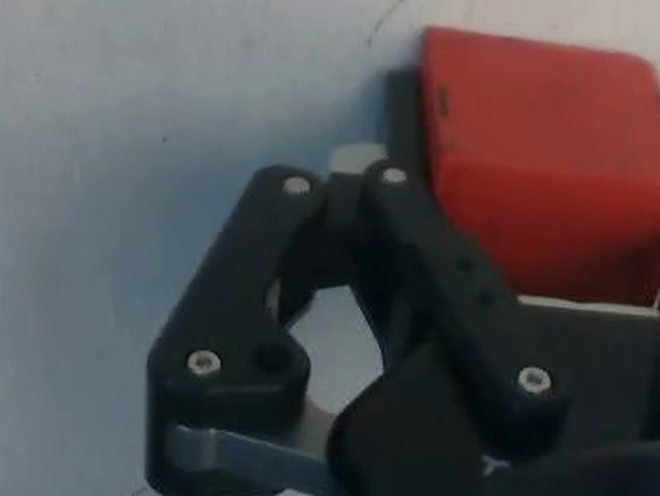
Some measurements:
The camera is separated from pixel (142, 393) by 12.3 in.
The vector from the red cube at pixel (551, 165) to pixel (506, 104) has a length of 0.9 in.
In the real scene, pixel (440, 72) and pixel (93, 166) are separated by 3.4 in, point to point.
